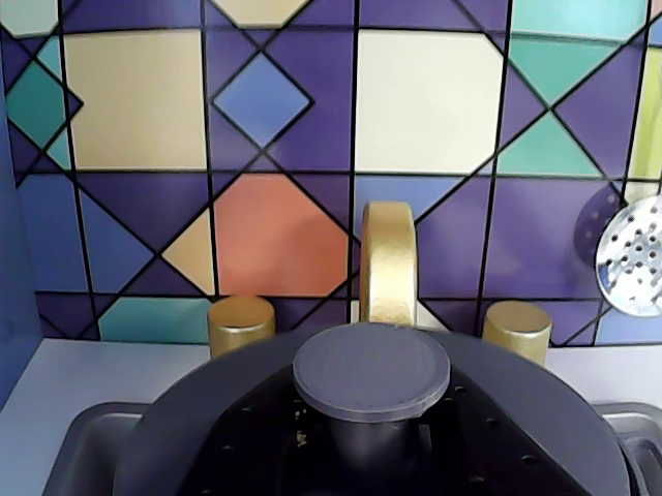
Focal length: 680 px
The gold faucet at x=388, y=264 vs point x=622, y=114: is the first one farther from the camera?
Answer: no
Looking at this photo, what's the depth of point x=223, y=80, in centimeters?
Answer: approx. 26.2 centimeters
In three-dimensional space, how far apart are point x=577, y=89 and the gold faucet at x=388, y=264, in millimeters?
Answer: approx. 115 millimeters
